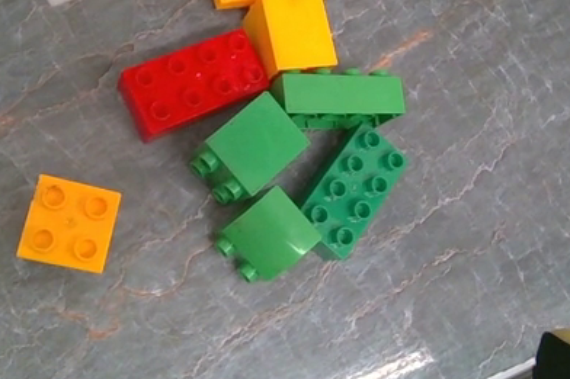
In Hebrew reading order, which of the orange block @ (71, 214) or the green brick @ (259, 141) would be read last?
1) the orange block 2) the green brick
1)

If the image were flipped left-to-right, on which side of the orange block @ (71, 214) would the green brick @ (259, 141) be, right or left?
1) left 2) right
1)

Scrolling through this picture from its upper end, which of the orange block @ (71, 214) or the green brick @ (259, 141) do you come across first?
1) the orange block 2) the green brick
2)

